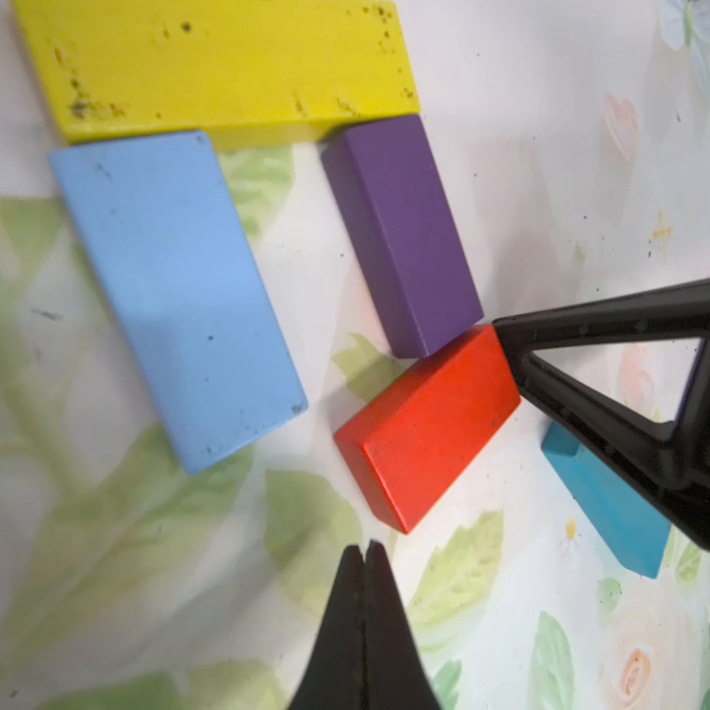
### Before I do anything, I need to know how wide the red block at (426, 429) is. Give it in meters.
0.032m

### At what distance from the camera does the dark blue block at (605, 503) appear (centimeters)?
17.1cm

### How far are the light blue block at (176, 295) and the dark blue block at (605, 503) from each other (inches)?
7.2in

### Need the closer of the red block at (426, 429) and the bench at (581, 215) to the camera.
the red block

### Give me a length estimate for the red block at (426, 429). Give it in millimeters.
61mm

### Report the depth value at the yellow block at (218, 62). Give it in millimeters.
85mm

